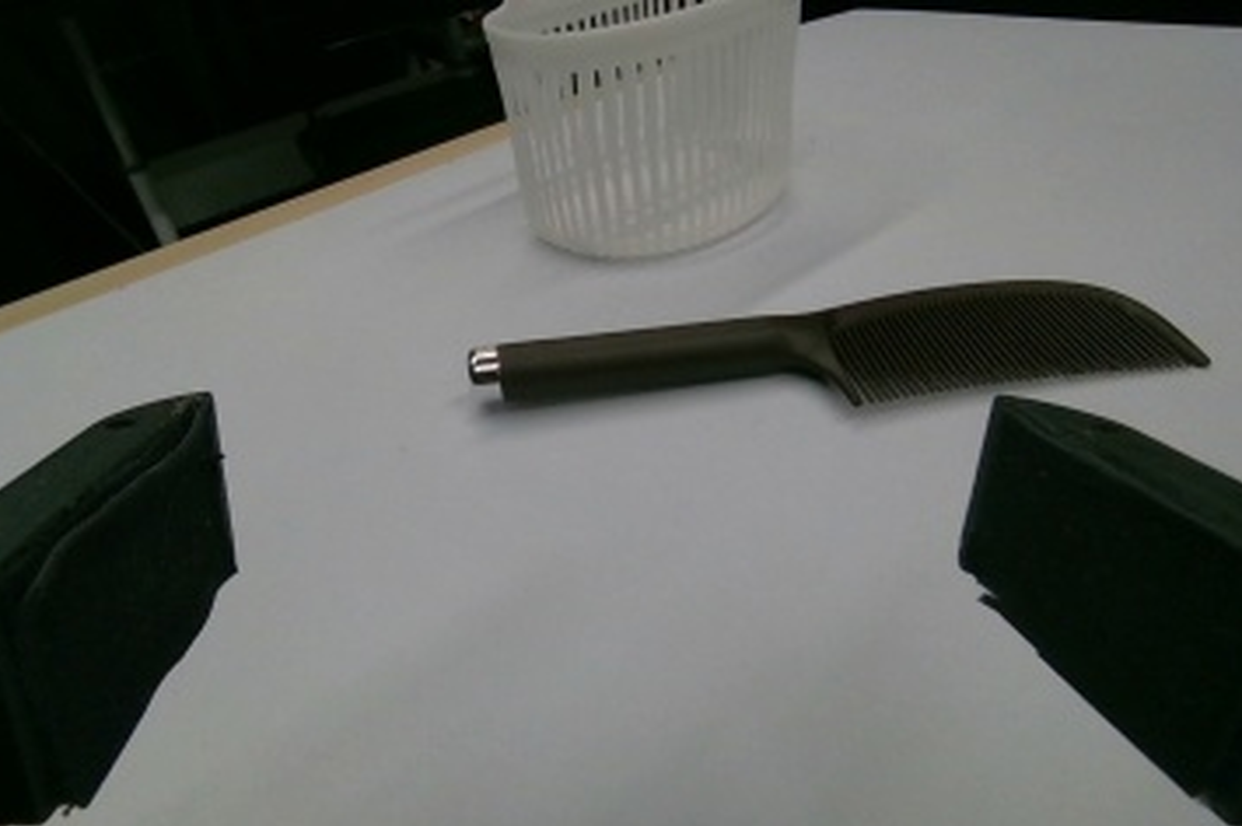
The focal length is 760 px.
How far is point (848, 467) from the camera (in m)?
0.209
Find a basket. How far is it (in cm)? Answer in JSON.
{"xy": [648, 120], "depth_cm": 28.1}
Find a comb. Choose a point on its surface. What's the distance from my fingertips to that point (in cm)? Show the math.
Where the fingertips would meet: at (610, 433), depth: about 11.2 cm
Comb: at (855, 341), depth: about 24.1 cm
Forward = object depth - fingertip depth = 24.1 - 11.2 = 12.9 cm
Right of the fingertips: about 9.0 cm
Down from the fingertips: about -2.7 cm
Total distance = sqrt(forward^2 + right^2 + down^2) = sqrt(12.9^2 + 9.0^2 + (-2.7)^2) = 16.0 cm
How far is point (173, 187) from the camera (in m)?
1.557
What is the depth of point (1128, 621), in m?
0.072
